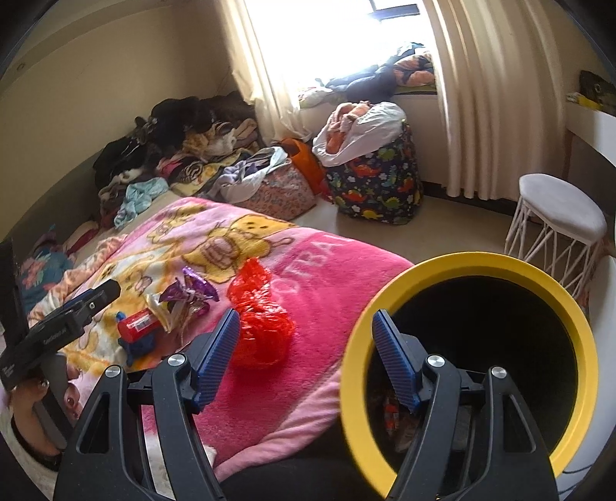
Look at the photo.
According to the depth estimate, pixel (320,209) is 1.6 m from the camera.
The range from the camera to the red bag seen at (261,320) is 0.2 m.
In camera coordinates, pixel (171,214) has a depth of 0.7 m.
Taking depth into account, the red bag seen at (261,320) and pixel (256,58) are 1.8 m apart.
